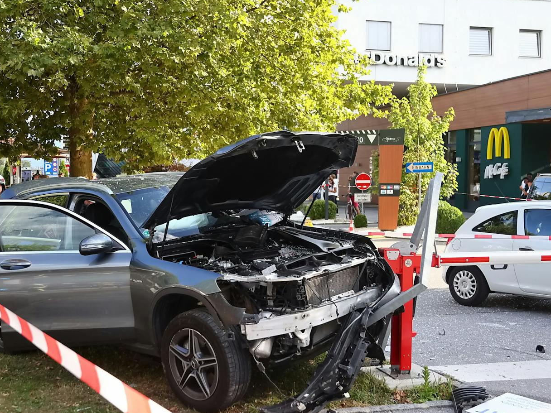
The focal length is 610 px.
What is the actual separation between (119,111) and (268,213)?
9397 millimetres

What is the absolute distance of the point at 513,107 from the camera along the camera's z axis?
25.2 m

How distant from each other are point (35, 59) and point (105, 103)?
326 centimetres

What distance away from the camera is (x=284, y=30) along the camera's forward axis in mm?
14036

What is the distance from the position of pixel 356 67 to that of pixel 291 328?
42.5 ft

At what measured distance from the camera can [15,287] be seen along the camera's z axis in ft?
16.8

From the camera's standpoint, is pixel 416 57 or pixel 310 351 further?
pixel 416 57

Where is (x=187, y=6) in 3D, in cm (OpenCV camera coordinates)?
(-173, -396, 1196)

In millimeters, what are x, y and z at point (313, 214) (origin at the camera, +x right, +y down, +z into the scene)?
(1576, 327, 25160)

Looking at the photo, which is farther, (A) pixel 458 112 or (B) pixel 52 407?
(A) pixel 458 112

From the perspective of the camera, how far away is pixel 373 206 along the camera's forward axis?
120ft

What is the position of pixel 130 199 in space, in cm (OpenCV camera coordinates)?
(-127, -6, 530)

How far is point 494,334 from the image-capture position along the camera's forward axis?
707cm

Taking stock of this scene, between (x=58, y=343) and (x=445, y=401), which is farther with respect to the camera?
(x=445, y=401)

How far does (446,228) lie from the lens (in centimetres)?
1866

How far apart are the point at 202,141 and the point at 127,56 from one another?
3.64 m

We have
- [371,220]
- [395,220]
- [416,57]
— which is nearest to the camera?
[395,220]

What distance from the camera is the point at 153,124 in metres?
12.7

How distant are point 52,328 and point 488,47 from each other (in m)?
35.6

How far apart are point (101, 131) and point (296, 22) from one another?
5.36m

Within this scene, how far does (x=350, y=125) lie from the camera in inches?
1673

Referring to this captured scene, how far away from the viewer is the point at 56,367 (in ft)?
17.9

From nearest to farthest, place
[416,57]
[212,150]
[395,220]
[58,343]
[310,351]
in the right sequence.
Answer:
[58,343], [310,351], [212,150], [395,220], [416,57]
